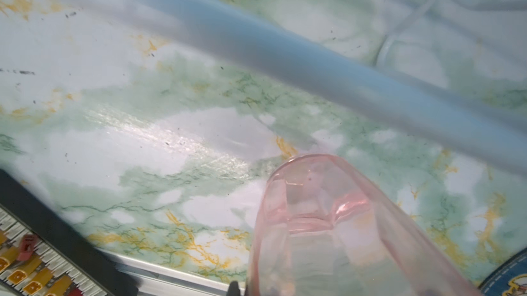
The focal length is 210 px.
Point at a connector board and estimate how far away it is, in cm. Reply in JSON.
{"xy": [4, 232], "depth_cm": 15.4}
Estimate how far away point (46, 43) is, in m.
0.122
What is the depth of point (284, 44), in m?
0.121
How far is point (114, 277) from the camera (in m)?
0.187
